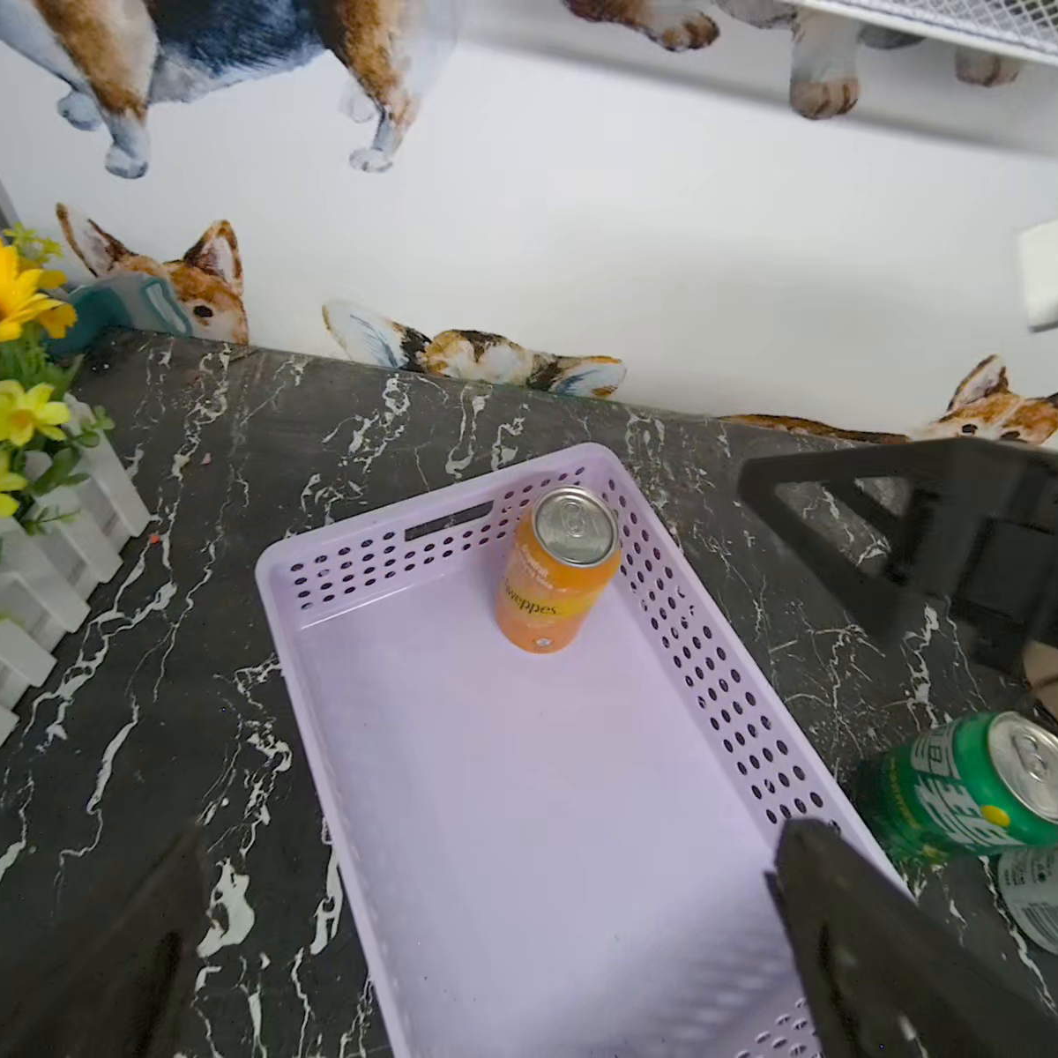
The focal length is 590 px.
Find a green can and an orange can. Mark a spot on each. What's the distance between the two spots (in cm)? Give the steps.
Green can: at (987, 787), depth: about 31.3 cm
Orange can: at (562, 563), depth: about 33.9 cm
Offset across the image: about 24.7 cm
Depth offset = 33.9 - 31.3 = 2.6 cm
Distance = sqrt(offset across the image^2 + depth offset^2) = sqrt(24.7^2 + 2.6^2) = 24.8 cm
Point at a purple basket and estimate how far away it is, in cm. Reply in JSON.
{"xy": [562, 799], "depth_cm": 37.6}
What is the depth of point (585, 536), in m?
0.352
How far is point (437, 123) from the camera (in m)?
0.424
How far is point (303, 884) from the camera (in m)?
0.334
